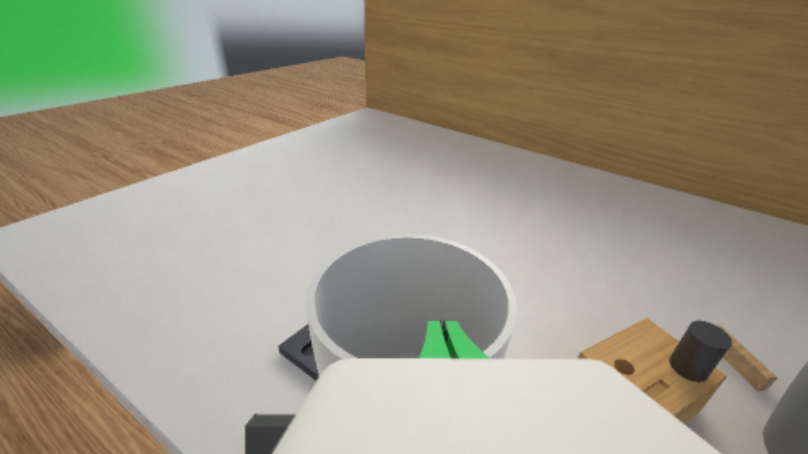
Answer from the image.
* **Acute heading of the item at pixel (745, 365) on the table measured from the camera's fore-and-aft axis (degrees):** 11°
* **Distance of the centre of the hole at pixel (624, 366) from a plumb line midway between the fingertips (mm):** 184 millimetres
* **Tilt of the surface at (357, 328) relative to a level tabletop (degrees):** 85°
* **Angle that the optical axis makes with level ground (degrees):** 33°
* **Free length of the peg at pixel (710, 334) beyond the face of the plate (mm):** 38 millimetres
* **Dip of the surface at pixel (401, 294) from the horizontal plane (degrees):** 86°
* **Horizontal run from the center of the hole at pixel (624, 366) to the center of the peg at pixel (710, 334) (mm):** 53 millimetres
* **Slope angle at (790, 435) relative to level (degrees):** 84°
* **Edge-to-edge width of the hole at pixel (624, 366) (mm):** 16 millimetres
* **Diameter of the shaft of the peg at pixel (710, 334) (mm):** 28 millimetres
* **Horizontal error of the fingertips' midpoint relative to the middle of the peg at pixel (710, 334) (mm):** 232 millimetres
